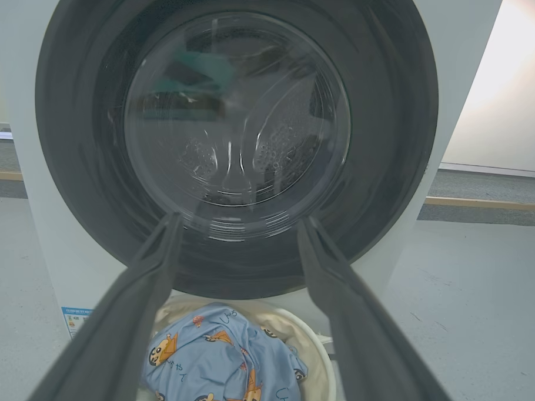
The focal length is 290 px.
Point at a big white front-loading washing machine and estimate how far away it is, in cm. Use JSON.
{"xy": [245, 108], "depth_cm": 36.4}
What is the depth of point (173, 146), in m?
0.38
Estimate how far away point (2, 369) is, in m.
0.49
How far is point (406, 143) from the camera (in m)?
0.34
